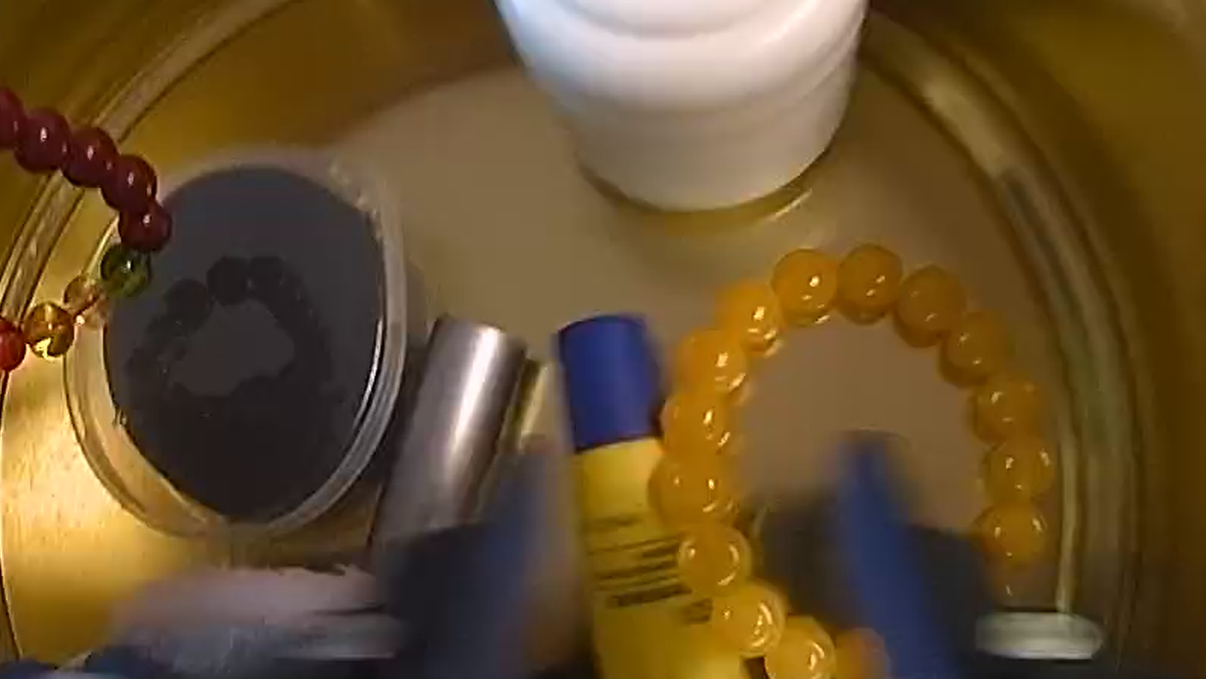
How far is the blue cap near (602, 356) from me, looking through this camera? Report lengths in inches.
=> 6.0
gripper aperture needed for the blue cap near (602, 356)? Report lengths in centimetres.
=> 1.6
